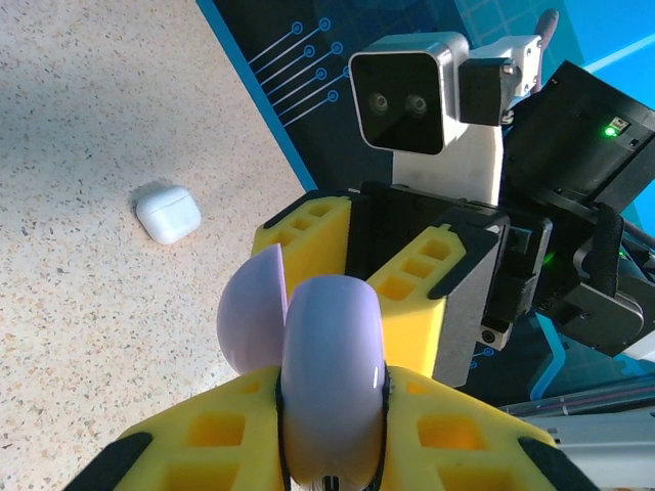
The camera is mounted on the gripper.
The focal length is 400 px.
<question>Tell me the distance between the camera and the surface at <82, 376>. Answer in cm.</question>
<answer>25.0</answer>
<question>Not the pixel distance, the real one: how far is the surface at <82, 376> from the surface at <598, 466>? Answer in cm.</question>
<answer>41.6</answer>
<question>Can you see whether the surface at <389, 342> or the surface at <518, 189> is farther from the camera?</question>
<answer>surface at <518, 189></answer>
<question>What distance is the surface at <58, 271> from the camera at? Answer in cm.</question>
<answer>26.1</answer>
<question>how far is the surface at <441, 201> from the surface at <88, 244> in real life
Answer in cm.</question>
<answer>25.1</answer>
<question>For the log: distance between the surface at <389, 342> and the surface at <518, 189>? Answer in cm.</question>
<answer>14.0</answer>
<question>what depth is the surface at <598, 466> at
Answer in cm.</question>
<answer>34.3</answer>
